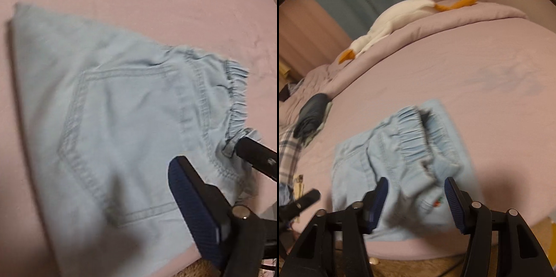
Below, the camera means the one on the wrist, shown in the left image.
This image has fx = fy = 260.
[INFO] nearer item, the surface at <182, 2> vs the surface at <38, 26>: surface at <38, 26>
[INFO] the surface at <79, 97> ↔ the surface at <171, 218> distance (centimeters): 10.3
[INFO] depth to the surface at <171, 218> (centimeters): 17.0
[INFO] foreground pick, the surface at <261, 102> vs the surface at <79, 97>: surface at <79, 97>
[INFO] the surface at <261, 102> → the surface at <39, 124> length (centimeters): 35.7
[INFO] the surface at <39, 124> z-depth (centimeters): 15.1
